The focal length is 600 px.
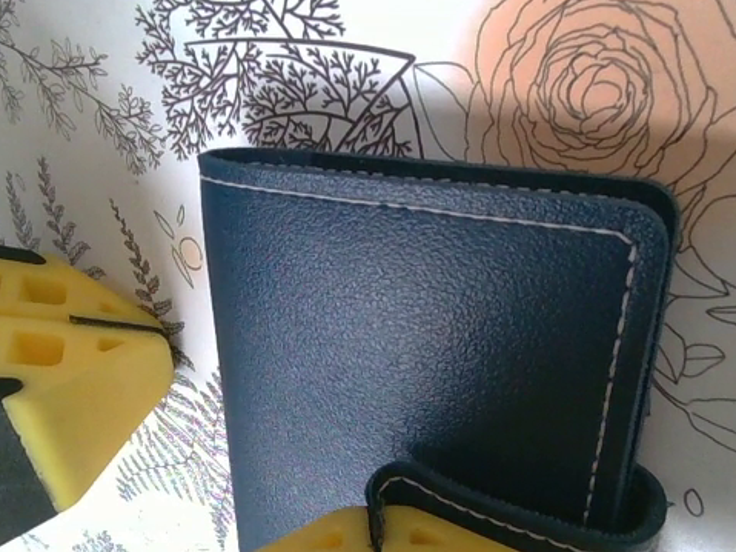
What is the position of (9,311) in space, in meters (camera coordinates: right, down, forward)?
(-0.078, 0.008, 0.130)

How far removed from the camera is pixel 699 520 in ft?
0.282

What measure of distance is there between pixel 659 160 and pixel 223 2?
0.078 meters

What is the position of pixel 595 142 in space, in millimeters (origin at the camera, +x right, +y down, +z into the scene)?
(30, -18, 80)

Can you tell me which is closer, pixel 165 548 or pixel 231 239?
pixel 231 239

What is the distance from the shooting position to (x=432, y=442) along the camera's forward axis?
88 mm

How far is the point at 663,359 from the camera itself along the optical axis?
3.27 inches

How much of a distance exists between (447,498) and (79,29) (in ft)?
0.406

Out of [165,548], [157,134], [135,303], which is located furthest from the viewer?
[165,548]

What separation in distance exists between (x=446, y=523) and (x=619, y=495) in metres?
0.023

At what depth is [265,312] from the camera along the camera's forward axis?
0.328 feet

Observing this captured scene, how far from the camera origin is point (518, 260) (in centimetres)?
7.4

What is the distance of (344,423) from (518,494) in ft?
0.097

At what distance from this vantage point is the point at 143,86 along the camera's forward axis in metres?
0.127

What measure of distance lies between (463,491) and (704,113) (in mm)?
58

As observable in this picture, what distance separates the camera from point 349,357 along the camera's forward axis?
0.093m

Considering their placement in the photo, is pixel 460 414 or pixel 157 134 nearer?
pixel 460 414

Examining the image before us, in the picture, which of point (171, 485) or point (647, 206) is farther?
point (171, 485)

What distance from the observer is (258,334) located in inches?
4.04

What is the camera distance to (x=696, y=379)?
0.266 feet

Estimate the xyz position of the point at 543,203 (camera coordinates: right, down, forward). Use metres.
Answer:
(0.021, -0.008, 0.071)

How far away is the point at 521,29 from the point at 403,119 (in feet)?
0.072

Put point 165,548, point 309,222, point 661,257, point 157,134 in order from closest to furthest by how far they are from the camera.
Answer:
point 661,257
point 309,222
point 157,134
point 165,548
